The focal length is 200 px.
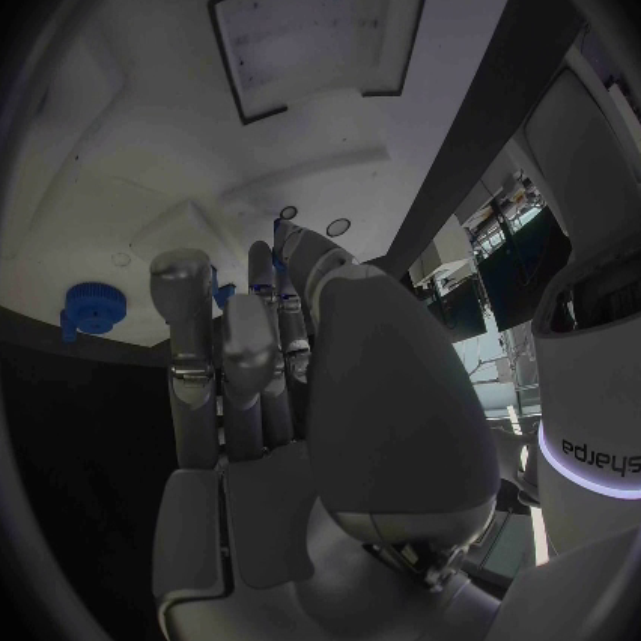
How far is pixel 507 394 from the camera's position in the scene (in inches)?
106.30

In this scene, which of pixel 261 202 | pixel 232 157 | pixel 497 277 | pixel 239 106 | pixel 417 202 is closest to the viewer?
pixel 239 106

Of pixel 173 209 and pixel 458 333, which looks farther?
pixel 458 333

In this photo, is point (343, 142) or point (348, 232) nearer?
point (343, 142)

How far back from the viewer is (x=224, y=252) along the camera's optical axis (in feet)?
0.482

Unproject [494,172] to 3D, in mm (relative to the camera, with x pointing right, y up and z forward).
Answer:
(766, 528, 601)

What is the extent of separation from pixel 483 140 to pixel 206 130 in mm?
205

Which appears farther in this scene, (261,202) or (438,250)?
(438,250)

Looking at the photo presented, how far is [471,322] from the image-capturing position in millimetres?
1357

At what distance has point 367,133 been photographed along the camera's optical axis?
0.097m

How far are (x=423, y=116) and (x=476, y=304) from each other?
5.490ft

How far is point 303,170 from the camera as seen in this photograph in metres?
0.107

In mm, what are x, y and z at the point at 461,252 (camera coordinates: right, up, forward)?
(1150, 450, 1385)

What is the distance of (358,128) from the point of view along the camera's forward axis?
3.65 inches

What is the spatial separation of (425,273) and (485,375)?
120.53 inches

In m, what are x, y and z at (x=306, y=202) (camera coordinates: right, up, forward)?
(-0.010, 0.064, 0.129)

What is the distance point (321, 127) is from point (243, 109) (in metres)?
0.049

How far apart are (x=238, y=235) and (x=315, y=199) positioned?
0.058m

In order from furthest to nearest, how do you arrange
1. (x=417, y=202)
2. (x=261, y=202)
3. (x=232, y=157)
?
(x=417, y=202) > (x=261, y=202) > (x=232, y=157)

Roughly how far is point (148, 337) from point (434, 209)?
396 millimetres

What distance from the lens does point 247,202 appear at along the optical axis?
0.111 metres

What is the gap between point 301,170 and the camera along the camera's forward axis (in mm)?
107

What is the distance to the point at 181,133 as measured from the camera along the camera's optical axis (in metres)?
0.063
